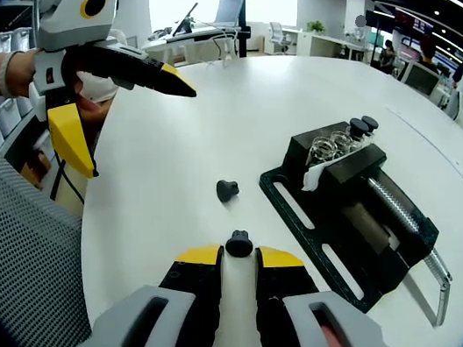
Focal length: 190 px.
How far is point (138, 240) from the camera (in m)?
0.122
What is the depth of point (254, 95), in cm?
30.8
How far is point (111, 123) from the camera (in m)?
0.260
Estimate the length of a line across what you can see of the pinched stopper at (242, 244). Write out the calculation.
Physical span ~ 1.8 cm
Edges: (225, 244), (252, 244)
Span in the image = 252 - 225 = 27 px
